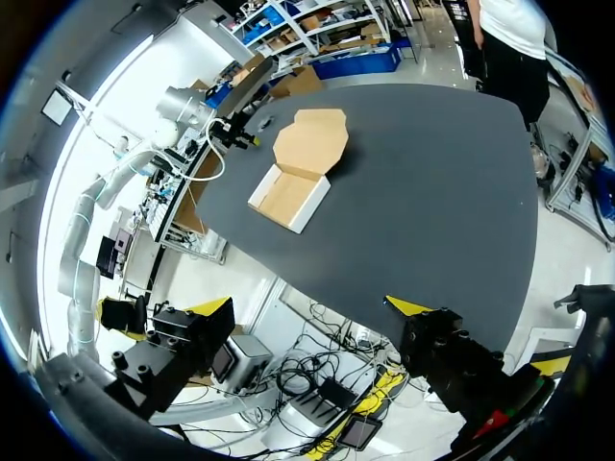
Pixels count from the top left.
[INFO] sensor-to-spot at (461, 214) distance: 29.5 centimeters.
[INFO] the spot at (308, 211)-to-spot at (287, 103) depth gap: 34.1 centimeters.
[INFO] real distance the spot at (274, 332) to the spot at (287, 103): 130.3 centimeters.
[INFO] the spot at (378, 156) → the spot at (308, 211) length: 21.4 centimeters.
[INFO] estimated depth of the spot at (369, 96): 54.1 centimeters.
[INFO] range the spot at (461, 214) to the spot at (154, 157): 177.5 centimeters.
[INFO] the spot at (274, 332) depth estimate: 116.5 centimeters.
